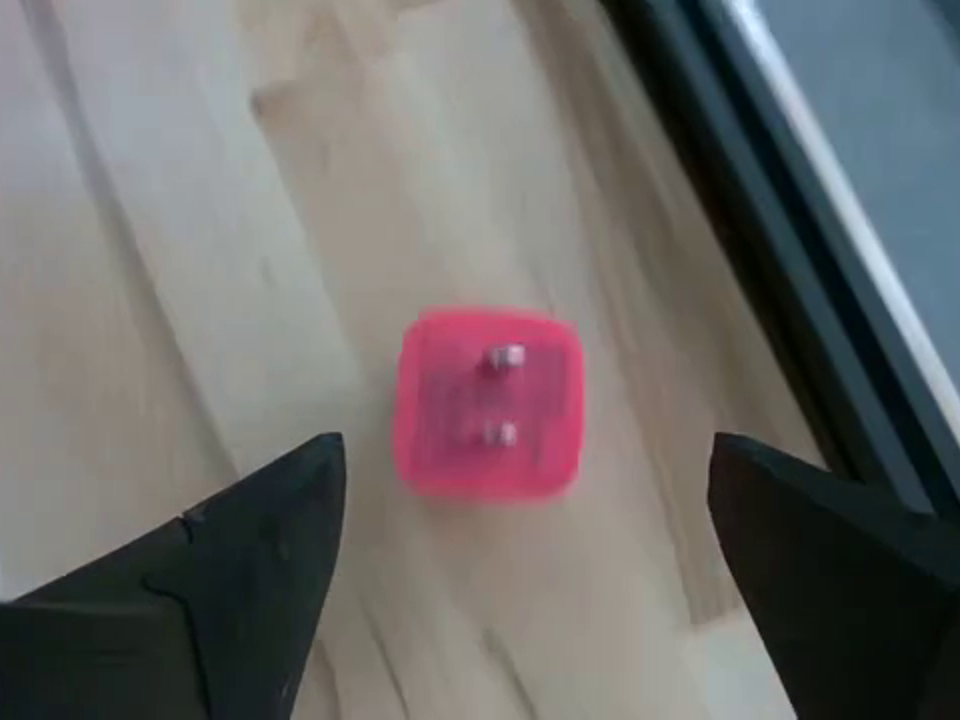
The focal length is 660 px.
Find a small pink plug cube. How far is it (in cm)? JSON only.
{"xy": [489, 417], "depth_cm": 11.6}
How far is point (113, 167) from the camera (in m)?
0.158
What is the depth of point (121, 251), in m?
0.155
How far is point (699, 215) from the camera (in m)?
0.169
